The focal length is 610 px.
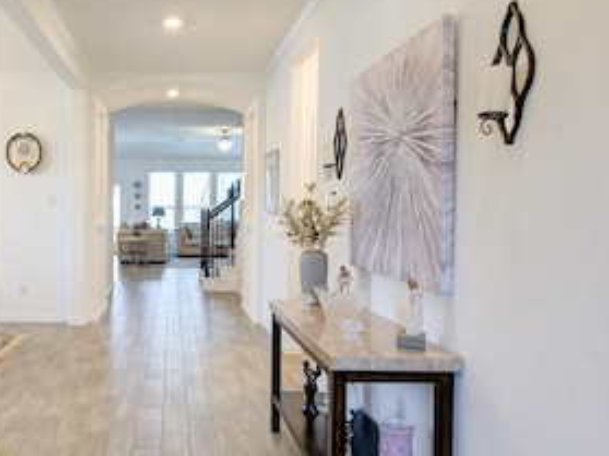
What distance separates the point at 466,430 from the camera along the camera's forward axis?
223cm

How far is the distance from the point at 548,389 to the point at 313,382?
1.46 meters

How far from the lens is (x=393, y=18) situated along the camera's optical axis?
9.25 feet

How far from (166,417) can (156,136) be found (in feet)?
33.5

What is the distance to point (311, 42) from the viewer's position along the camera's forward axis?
14.6ft

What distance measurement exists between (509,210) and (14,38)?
446 cm

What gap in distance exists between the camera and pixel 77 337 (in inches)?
210

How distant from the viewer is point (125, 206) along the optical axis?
1623cm

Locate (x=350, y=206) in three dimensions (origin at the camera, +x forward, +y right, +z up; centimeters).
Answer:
(319, 20, 11)

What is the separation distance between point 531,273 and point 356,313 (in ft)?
2.86

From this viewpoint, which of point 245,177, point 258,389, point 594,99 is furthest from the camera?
point 245,177

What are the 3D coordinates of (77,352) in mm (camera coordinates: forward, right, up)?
(4803, -1895, -1043)

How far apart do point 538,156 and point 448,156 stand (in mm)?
471

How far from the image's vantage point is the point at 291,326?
2759 mm

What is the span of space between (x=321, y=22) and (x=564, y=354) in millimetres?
2921

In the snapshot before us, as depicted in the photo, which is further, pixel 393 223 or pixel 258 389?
pixel 258 389

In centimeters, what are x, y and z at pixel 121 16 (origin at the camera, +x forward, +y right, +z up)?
(427, -135, 156)

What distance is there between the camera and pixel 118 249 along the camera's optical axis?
12031mm

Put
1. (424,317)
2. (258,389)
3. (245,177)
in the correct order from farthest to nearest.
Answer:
(245,177), (258,389), (424,317)

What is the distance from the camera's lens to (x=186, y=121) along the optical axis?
1055cm

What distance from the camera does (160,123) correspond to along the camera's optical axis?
1075cm

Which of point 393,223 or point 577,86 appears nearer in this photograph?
point 577,86

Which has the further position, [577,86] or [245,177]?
[245,177]
